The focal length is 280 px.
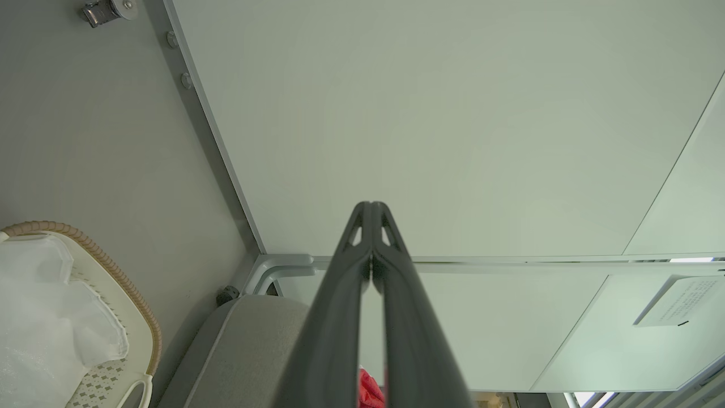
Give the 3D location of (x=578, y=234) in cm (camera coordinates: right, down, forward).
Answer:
(67.9, 6.5, 84.9)

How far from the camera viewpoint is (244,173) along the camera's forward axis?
78.9cm

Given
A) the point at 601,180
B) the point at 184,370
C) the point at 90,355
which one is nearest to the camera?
the point at 90,355

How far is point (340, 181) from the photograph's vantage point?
799 millimetres

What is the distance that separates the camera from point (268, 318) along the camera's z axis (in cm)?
71.3

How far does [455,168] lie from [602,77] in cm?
37.5

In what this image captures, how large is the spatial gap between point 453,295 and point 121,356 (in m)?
0.976

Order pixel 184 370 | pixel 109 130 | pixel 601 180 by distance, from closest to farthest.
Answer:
pixel 109 130 < pixel 184 370 < pixel 601 180

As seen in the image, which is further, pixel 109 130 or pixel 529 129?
pixel 529 129

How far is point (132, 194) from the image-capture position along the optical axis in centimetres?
57.2

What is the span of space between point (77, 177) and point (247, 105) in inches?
14.67

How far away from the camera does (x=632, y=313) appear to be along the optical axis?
1022 mm

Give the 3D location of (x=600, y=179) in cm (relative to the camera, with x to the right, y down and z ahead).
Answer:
(64.9, -9.5, 72.8)

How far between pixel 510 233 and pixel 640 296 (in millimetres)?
626

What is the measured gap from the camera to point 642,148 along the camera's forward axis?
0.662m

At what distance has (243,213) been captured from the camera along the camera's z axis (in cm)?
102.0

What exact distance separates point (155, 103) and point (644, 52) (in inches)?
43.93

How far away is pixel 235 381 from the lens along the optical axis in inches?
22.81

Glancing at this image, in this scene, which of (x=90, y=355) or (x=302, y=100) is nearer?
(x=90, y=355)

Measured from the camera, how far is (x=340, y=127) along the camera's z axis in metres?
0.703

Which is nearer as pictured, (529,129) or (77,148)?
(77,148)

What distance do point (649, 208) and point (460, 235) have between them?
21.77 inches

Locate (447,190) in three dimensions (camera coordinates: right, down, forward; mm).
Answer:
(240, -70, 795)
